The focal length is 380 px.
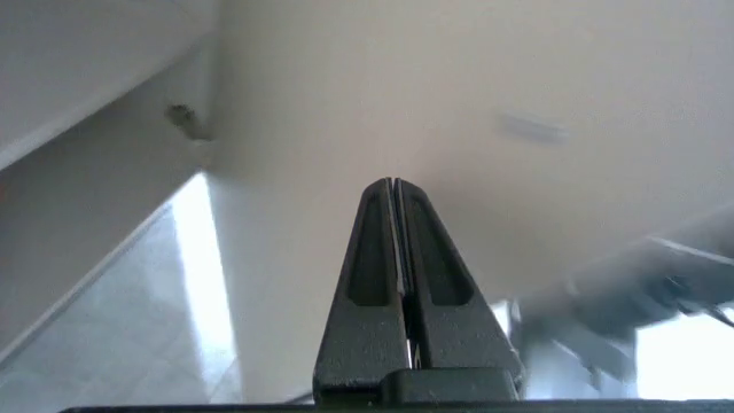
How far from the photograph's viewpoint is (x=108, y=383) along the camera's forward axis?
59.1 centimetres

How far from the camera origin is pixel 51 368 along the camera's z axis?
0.57 metres
